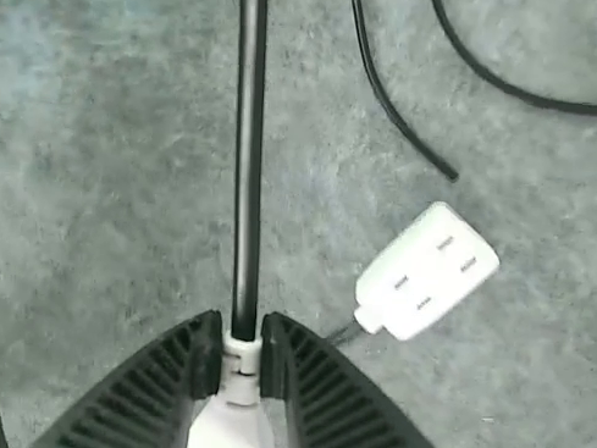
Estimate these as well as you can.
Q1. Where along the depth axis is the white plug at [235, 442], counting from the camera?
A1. 5.1 in

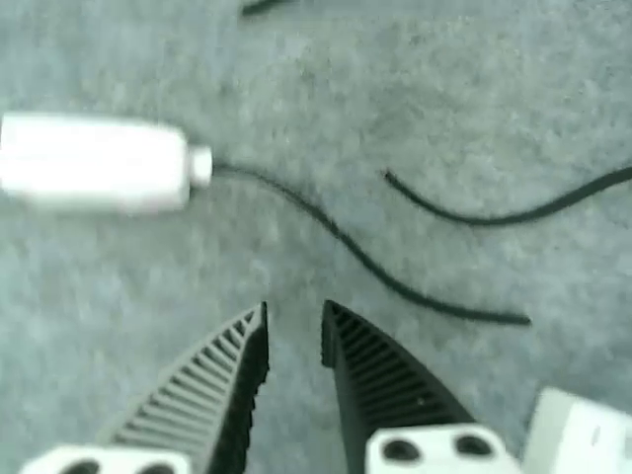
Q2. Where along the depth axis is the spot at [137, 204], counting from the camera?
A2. 5.7 in

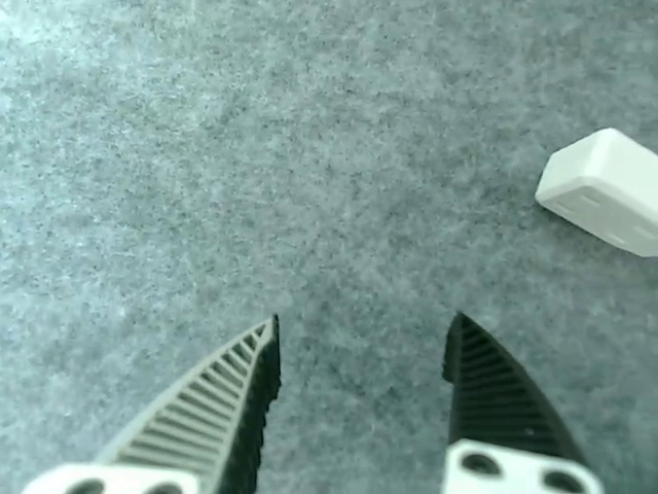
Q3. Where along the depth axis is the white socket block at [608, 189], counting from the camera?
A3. 5.6 in

